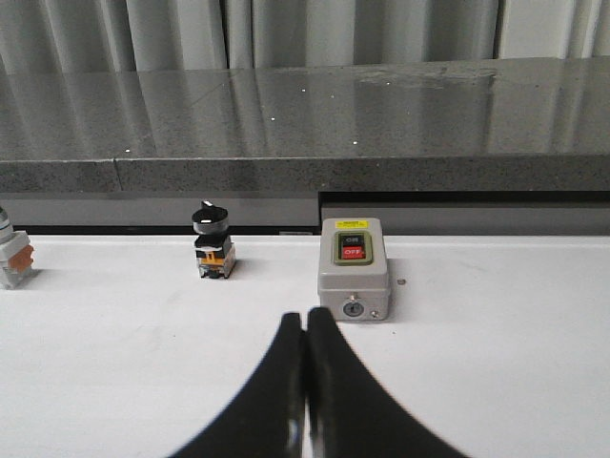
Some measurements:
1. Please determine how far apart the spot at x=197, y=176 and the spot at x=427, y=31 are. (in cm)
73.4 cm.
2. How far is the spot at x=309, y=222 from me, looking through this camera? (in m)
0.542 m.
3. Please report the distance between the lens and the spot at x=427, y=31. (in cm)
102.3 cm.
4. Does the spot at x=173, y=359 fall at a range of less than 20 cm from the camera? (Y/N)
N.
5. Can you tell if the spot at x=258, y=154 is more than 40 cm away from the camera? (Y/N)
Y.
